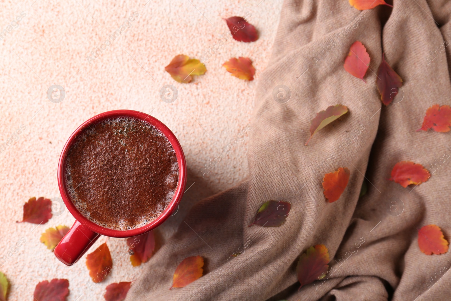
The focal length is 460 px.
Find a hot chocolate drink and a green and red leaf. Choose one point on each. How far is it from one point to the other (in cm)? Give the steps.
Hot chocolate drink: pixel (121, 173), depth ≈ 30.5 cm
Green and red leaf: pixel (312, 265), depth ≈ 35.0 cm
Difference across the image ≈ 15.2 cm
Depth difference = 35.0 − 30.5 = 4.5 cm
Total distance = √(difference across the image² + depth difference²) = √(15.2² + 4.5²) = 15.9 cm
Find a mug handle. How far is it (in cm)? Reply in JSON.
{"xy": [75, 243], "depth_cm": 30.2}
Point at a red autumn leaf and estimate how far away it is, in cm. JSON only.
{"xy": [387, 82], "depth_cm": 35.2}
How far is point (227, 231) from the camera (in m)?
0.36
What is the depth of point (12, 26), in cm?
38.4
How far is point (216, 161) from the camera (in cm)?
37.3
